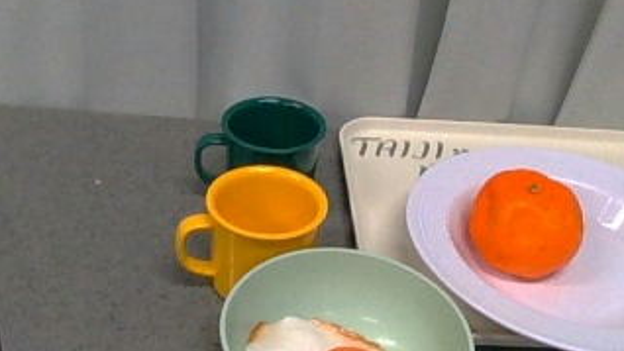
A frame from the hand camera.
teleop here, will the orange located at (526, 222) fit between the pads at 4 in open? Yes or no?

Yes.

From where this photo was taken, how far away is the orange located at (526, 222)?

About 20.2 in.

